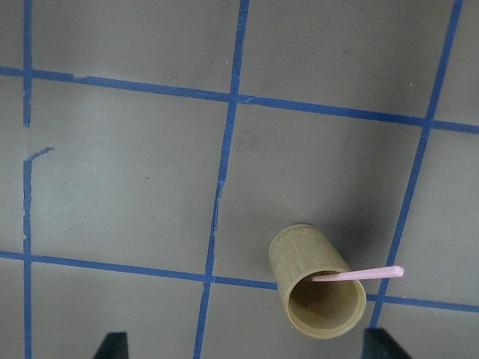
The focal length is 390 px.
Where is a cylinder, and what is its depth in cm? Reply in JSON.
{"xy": [324, 311], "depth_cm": 43.9}
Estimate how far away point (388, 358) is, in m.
0.12
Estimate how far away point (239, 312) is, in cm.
53.9
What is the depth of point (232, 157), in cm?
48.1
